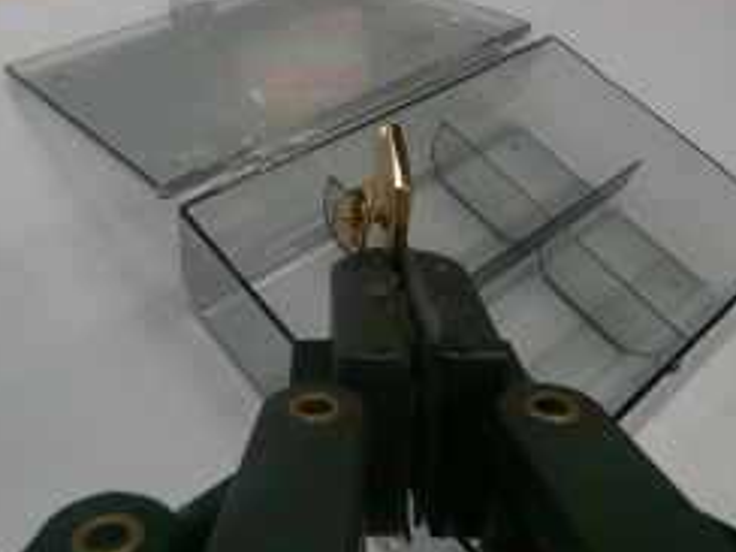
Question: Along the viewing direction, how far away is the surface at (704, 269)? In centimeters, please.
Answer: Roughly 28 centimeters

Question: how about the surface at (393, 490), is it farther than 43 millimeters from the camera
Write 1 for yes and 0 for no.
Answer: 1

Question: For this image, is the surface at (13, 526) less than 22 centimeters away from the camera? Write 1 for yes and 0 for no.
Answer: 1

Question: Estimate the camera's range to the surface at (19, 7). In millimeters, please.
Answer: Roughly 290 millimeters

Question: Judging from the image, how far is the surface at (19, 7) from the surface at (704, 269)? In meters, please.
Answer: Roughly 0.32 meters

